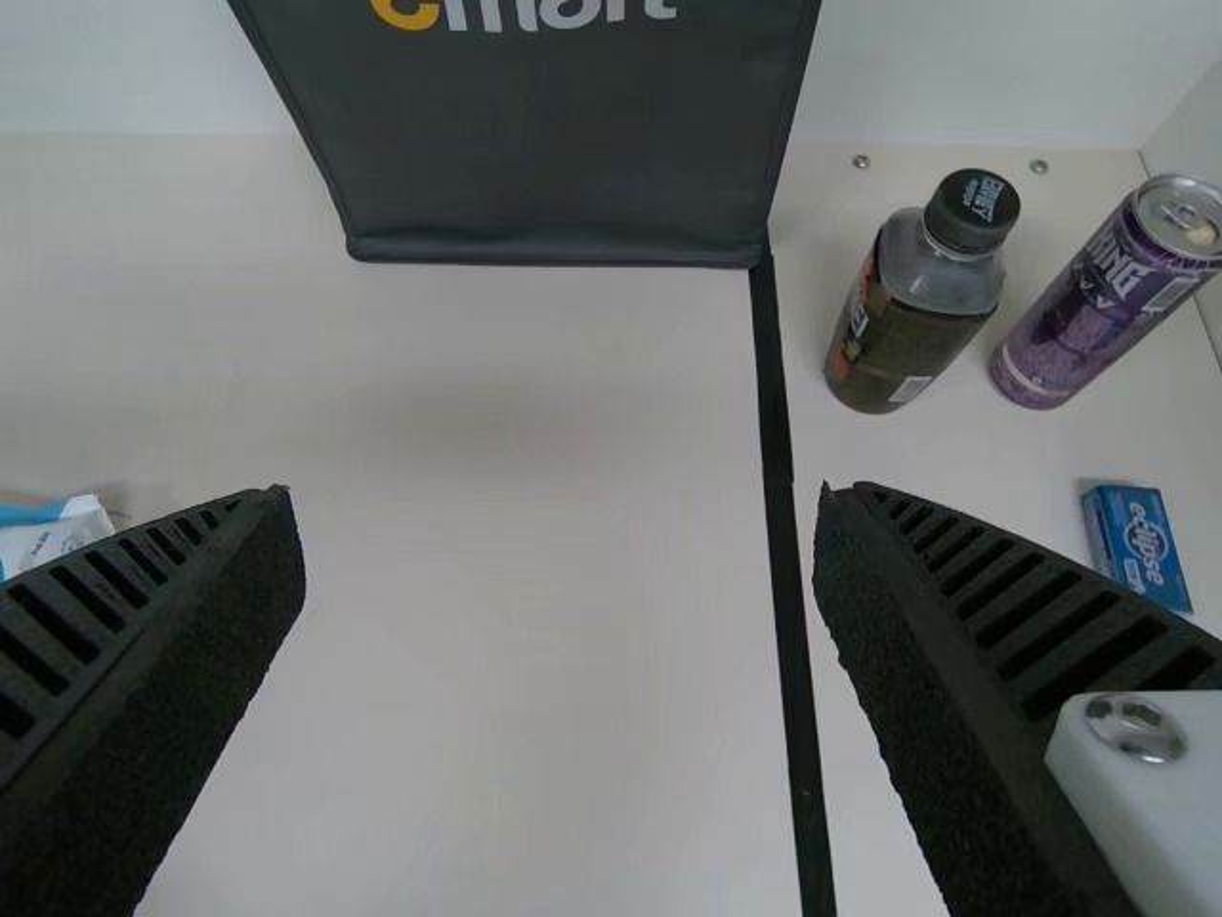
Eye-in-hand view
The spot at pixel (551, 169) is 88 mm above the table.
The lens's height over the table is 435 mm.
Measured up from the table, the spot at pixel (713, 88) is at 145 mm.
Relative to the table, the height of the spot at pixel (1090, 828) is 370 mm.
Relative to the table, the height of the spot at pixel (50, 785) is 367 mm.
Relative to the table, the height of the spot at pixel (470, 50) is 170 mm.
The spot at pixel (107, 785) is 360 mm above the table.
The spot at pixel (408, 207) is 54 mm above the table.
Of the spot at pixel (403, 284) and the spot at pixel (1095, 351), the spot at pixel (1095, 351) is higher.
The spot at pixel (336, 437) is 0 mm above the table.
